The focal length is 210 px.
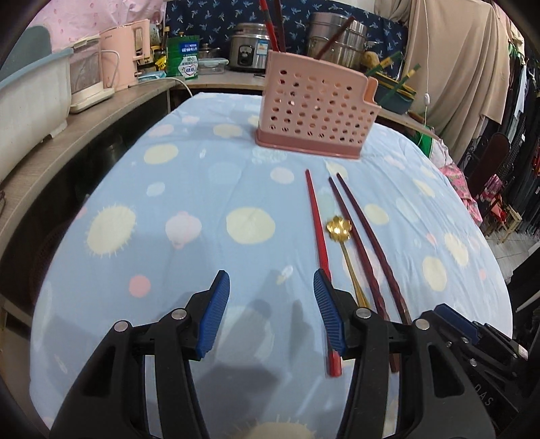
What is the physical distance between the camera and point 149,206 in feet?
0.625

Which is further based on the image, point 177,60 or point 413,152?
point 177,60

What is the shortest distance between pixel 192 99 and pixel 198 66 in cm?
38.4

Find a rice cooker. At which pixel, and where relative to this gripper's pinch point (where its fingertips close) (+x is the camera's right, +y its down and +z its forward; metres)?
(250, 51), offset (-0.088, -0.761, 0.549)

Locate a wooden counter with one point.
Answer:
(68,142)

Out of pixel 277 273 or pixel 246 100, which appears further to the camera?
pixel 246 100

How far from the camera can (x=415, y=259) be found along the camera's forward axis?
193 millimetres

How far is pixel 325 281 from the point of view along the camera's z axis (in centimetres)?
10.3

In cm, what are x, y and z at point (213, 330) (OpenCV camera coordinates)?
(-2.6, 5.0, 8.2)

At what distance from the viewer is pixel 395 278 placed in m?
0.173

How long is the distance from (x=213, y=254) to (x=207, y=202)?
2.44 inches

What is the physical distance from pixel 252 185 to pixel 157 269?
13.8cm

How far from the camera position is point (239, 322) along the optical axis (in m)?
0.133

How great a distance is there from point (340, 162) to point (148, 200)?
27.3cm

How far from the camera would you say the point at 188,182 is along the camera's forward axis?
0.222m

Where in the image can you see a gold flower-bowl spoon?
[339, 230]

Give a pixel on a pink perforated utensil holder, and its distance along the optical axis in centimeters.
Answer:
[317, 111], 25.9 centimeters

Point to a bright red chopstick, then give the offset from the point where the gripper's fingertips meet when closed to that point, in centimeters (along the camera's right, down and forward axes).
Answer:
(319, 243), offset (4.6, -1.2, 5.9)

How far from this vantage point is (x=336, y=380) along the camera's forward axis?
108 millimetres

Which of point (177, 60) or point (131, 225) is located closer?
point (131, 225)

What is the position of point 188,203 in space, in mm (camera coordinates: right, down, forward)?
(-85, -16, 202)

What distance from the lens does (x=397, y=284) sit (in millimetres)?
166
